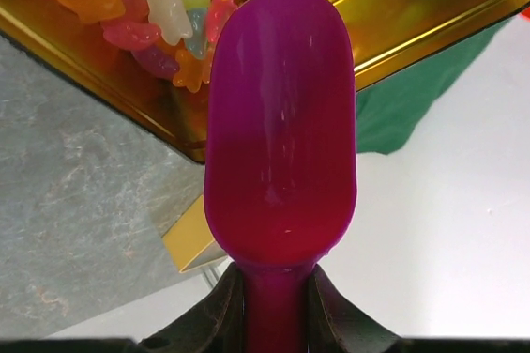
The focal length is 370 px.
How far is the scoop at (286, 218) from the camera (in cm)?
11.4
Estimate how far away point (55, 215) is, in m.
0.29
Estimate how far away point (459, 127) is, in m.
0.52
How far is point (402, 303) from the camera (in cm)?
62.0
